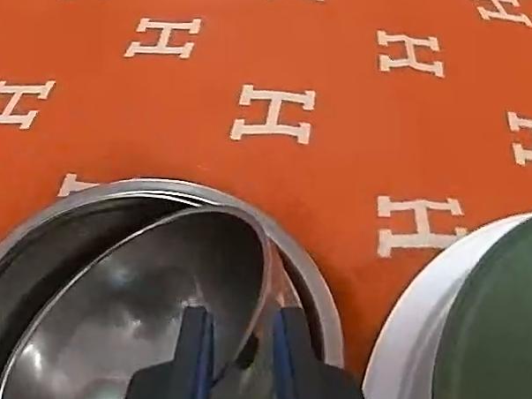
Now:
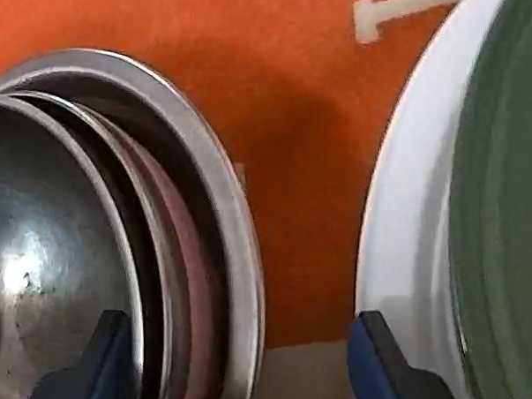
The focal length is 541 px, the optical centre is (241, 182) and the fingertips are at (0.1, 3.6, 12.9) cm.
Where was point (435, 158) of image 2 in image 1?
[415, 340]
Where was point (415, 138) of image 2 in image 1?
[405, 325]
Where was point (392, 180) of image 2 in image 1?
[394, 343]
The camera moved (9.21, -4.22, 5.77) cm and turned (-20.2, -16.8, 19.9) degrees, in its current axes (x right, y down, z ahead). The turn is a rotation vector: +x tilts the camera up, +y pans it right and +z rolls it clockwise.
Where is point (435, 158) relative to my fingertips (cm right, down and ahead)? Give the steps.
Match in image 1: (415, 340)
Lens distortion: too large to triangulate
Depth ~ 12.9 cm
Right of the camera ~ 4.9 cm
Down from the camera ~ -0.6 cm
Offset = (right, down, depth) - fingertips = (4.9, -0.6, 12.9) - (0.1, 3.6, 12.9) = (4.8, -4.2, 0.0) cm
Between the fingers? no
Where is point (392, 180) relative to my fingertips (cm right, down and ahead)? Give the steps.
Match in image 1: (394, 343)
Lens distortion: too large to triangulate
Depth ~ 13.3 cm
Right of the camera = (x - centre x) * depth / focal length = (392 - 241) * 13.3 / 541 = 3.7 cm
Down from the camera = (y - centre y) * depth / focal length = (180 - 182) * 13.3 / 541 = 0.0 cm
Offset = (right, down, depth) - fingertips = (3.7, 0.0, 13.3) - (0.1, 3.6, 12.9) = (3.6, -3.6, 0.4) cm
Between the fingers? no
